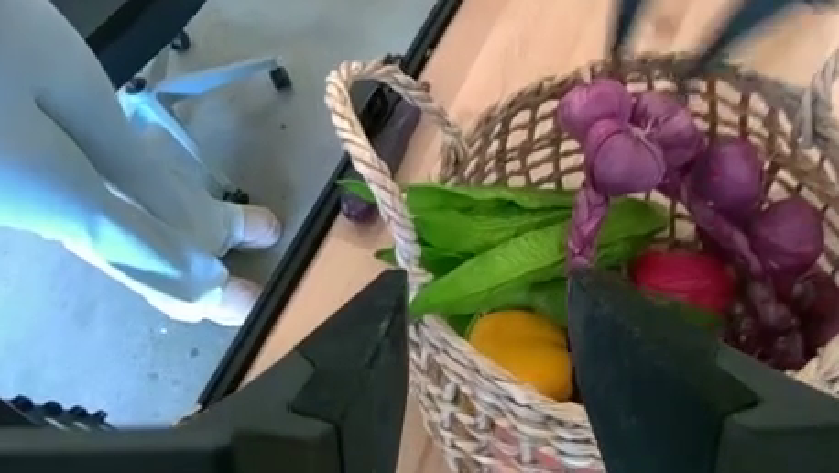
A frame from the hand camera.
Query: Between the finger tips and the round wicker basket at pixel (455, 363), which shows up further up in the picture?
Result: The finger tips.
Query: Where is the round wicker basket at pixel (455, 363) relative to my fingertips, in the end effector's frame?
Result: 0.2 cm to the right / 13.6 cm down / 16.2 cm forward.
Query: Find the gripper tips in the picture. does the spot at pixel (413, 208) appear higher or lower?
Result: Higher.
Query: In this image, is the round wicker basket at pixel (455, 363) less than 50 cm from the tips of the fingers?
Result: Yes.
